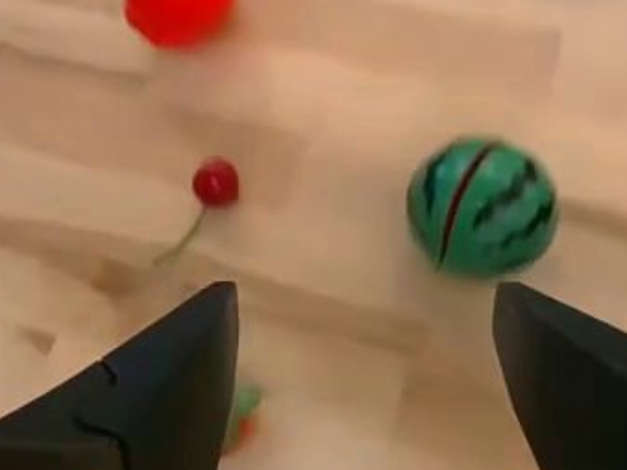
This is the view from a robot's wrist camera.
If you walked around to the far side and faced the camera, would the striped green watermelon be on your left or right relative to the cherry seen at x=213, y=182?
left
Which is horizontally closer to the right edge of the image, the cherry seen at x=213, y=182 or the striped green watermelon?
the striped green watermelon
